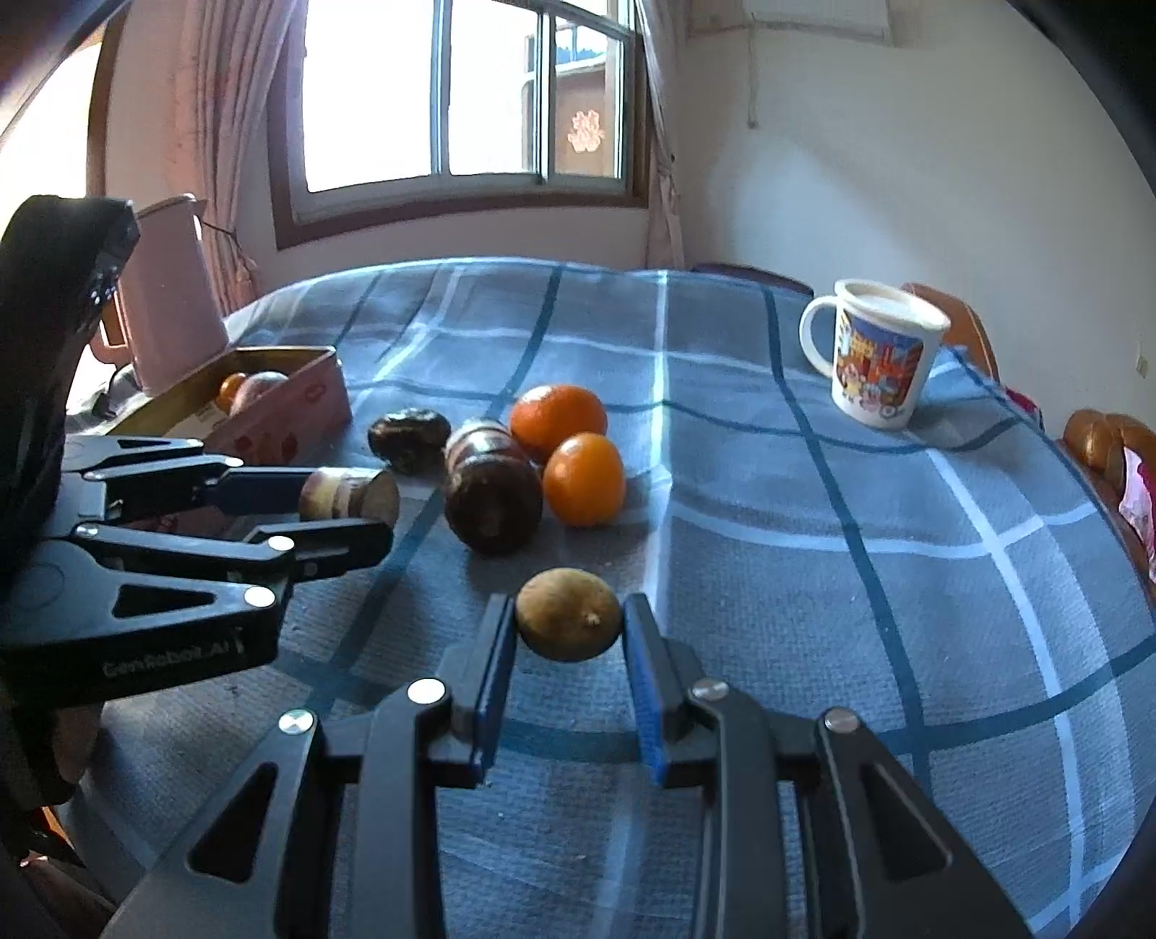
Estimate how far from the lens the brown-green oval fruit at 568,614 is.
(A) 29.2 cm
(B) 17.8 cm
(C) 10.8 cm
(D) 48.0 cm

C

How wide is the brown-green oval fruit at 568,614, for grasping purposes?
(A) 9.5 cm
(B) 5.1 cm
(C) 2.8 cm
(D) 1.5 cm

C

